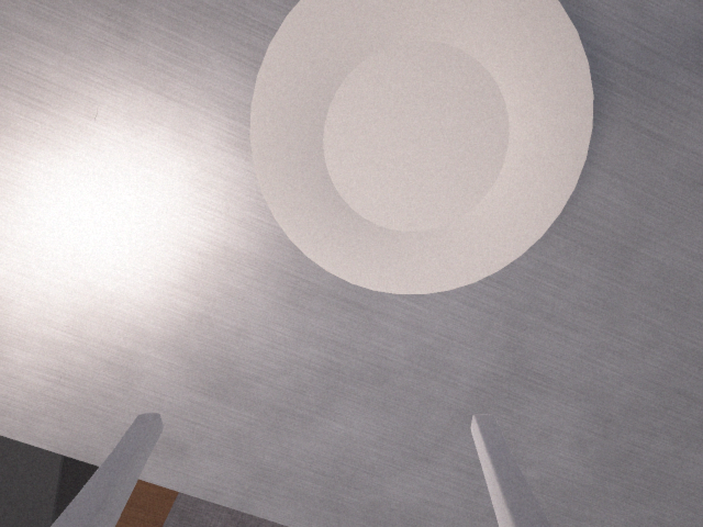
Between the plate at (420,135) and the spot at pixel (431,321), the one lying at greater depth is the spot at pixel (431,321).
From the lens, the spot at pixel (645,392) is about 0.316 meters away.
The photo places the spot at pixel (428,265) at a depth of 0.269 meters.
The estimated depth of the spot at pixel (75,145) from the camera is 0.260 meters.
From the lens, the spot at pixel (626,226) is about 0.262 meters away.
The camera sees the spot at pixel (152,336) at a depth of 0.320 meters.
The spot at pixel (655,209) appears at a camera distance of 0.257 meters.
